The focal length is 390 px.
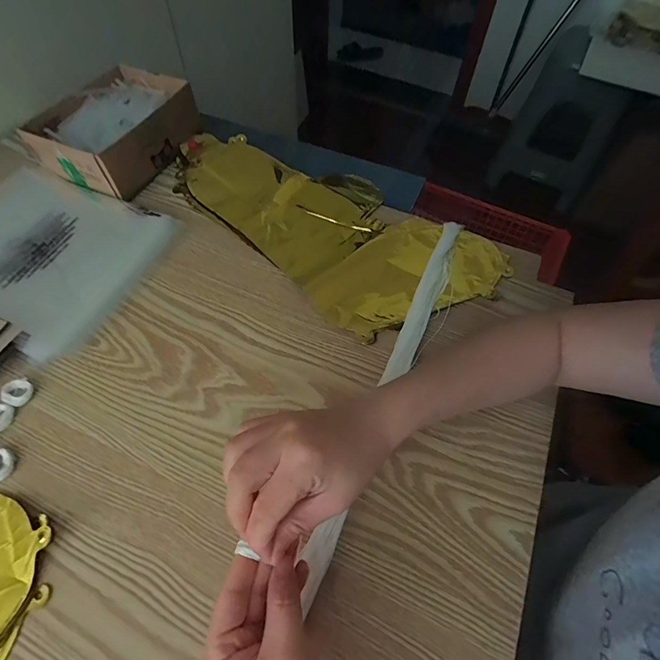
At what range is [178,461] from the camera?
0.34 metres

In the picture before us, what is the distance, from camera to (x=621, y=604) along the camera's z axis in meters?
0.24

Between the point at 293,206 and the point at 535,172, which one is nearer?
the point at 293,206

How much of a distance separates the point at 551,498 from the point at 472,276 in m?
0.27

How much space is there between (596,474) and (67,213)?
950 millimetres

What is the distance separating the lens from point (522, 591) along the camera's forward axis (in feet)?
0.98

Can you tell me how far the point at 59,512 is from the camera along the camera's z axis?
0.32m

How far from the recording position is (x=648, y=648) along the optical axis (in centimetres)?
21.6

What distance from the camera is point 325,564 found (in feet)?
0.98

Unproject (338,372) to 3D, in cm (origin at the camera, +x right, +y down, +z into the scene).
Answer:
(0.8, 4.2, 39.1)

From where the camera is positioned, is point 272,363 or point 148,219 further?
point 148,219

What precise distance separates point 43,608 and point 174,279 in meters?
0.31

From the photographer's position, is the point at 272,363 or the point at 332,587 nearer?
the point at 332,587

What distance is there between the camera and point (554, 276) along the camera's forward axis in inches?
40.87

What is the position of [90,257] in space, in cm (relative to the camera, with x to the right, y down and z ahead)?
(-28.0, -8.5, 45.9)

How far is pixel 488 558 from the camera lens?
30.9cm

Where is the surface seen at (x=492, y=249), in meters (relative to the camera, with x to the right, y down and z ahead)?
(0.200, -0.099, 0.482)

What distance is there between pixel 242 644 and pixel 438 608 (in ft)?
0.50

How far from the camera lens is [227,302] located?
434 millimetres

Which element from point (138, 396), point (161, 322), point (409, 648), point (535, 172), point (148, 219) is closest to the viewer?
point (409, 648)

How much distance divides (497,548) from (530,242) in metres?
0.86

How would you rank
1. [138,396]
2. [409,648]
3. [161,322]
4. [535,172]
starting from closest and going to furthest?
[409,648] → [138,396] → [161,322] → [535,172]

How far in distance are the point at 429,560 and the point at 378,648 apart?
0.07 metres
